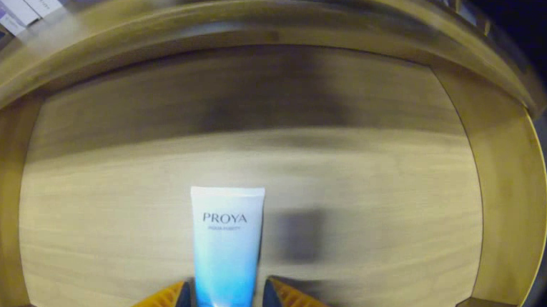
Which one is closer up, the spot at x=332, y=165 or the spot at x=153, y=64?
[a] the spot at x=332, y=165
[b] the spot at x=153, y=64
a
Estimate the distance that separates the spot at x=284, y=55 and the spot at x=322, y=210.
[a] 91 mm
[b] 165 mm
b
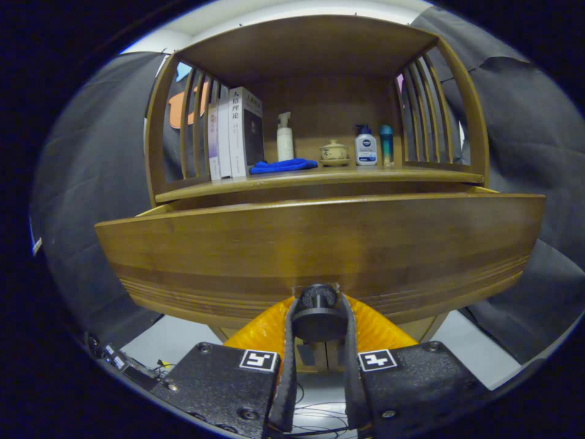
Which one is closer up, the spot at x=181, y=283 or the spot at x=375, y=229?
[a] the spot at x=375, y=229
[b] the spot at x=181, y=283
a
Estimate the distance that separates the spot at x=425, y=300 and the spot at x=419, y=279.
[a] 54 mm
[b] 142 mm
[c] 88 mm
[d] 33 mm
d
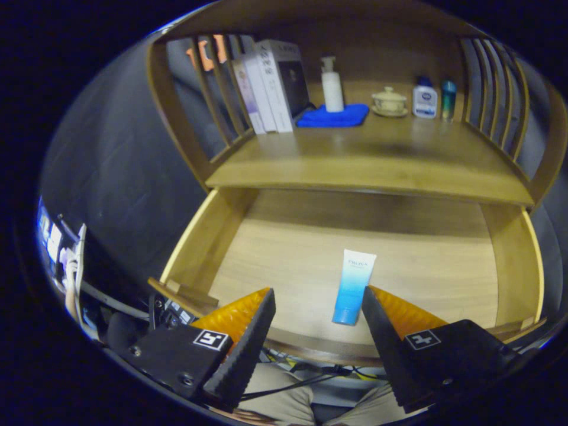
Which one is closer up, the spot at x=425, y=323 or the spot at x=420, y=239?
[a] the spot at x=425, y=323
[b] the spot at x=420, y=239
a
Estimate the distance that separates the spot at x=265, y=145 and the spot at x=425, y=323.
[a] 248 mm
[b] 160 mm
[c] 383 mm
c
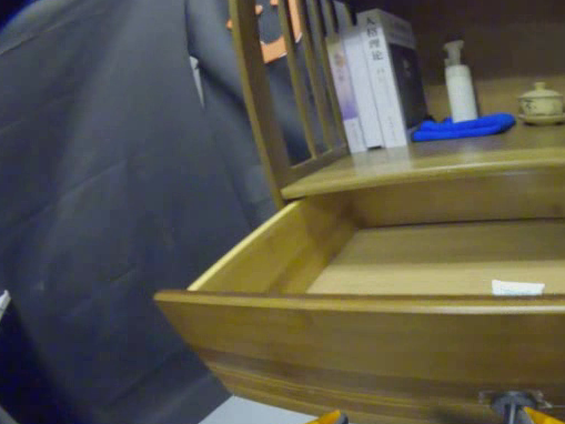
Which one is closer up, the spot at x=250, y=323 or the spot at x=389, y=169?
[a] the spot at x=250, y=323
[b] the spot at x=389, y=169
a
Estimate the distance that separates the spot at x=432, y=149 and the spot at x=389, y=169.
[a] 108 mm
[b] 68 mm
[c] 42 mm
a
